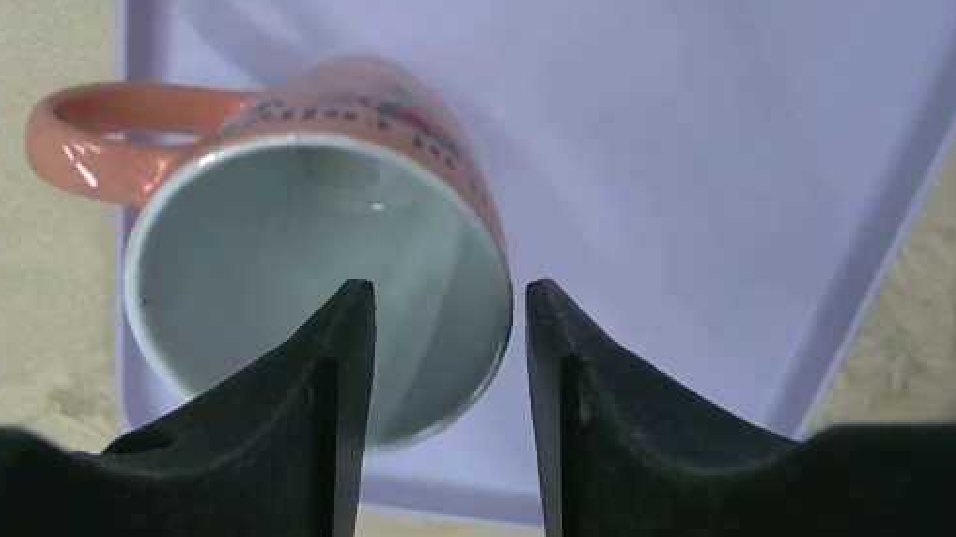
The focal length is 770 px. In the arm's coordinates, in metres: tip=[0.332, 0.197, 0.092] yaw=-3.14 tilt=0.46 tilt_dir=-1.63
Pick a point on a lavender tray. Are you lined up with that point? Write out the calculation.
Lavender tray: at (709, 6)
Spot straight below the gripper: (449, 271)
Error right in the image: about 0.070 m
Error up in the image: about 0.042 m
Image right, in the arm's axes = (cos(yaw), sin(yaw)) = (cos(-3.14), sin(-3.14)) = (-1.000, -0.002)
Image up, in the arm's axes = (-sin(yaw), cos(yaw)) = (0.002, -1.000)
Move = error right * image right + error up * image up = 0.070 * (-1.000, -0.002) + 0.042 * (0.002, -1.000) = (-0.070, -0.042) m
Goal = tip + move = (0.332, 0.197) + (-0.070, -0.042) = (0.262, 0.155) m
Length of the move = sqrt((-0.070)^2 + (-0.042)^2) = 0.082 m
Lined up (within 0.02 m)? 0.082 >= 0.02, so no
